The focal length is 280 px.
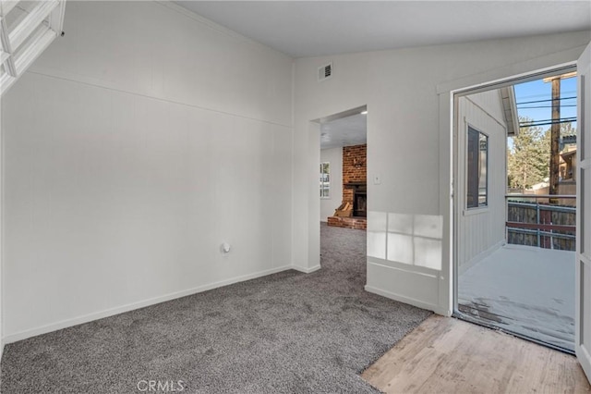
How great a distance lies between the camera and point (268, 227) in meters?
3.70

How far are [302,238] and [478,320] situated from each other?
6.94ft

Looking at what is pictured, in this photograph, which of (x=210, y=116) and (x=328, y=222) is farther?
(x=328, y=222)

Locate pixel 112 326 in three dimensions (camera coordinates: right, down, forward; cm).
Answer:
(-147, 103, 227)

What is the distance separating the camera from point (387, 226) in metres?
2.95

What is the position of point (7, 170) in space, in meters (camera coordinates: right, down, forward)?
(-2.05, -0.19, 2.03)

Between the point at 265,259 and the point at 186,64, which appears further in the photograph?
the point at 265,259

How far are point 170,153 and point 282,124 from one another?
1583 millimetres

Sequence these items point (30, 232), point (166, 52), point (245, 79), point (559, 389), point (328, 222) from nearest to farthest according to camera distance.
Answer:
point (559, 389), point (30, 232), point (166, 52), point (245, 79), point (328, 222)

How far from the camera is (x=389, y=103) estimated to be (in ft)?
9.50

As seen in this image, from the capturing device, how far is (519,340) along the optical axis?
207cm

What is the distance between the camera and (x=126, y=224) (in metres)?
2.55

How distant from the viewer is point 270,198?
12.2 ft

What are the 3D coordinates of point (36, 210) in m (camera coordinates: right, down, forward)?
(-1.95, 0.10, 2.14)

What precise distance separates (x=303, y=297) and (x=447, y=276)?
1.35 meters

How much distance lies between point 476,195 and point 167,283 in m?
4.22

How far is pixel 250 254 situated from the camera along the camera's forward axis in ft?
11.5

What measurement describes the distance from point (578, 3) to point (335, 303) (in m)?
2.66

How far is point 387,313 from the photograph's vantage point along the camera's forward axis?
2498 millimetres

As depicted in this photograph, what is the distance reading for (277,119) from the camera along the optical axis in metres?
3.79

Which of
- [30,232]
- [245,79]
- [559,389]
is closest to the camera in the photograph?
[559,389]

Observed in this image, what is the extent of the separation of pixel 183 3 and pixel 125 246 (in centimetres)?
238
